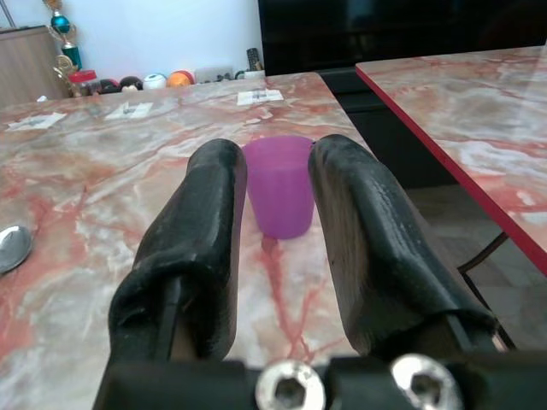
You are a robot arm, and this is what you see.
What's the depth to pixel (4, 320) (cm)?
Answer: ~26.7 cm.
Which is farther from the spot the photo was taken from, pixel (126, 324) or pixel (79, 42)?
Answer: Pixel (79, 42).
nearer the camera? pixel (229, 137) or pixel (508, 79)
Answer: Pixel (229, 137).
